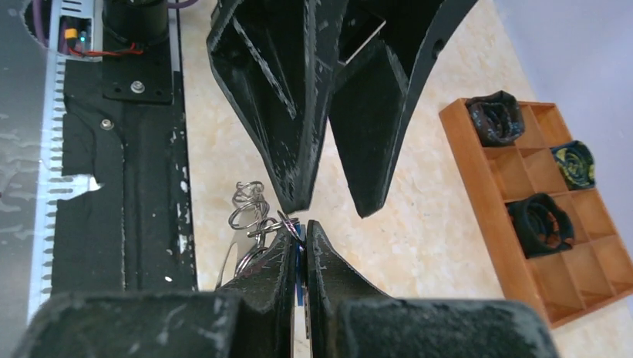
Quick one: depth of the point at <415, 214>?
About 46.6 cm.
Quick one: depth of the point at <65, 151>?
About 31.3 cm.
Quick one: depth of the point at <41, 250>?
About 28.0 cm.
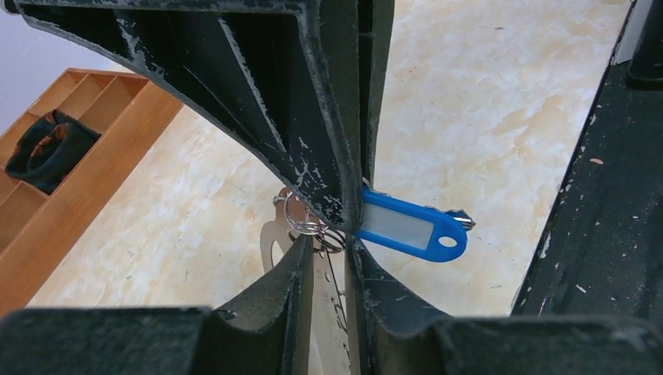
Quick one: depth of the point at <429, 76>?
About 32.5 cm.
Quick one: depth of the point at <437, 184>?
About 26.3 cm.
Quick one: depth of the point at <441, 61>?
About 32.9 cm.
